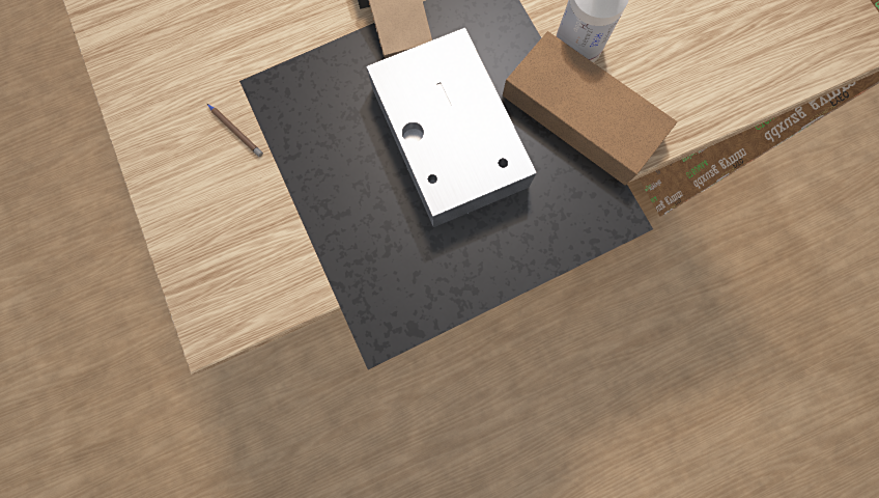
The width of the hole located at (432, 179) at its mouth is 1.3cm.
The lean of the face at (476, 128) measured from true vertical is 90 deg.
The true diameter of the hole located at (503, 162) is 1.4cm.
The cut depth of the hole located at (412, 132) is 2.0cm.
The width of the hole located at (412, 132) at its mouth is 2.9cm.
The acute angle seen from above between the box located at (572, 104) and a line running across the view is 39 deg.
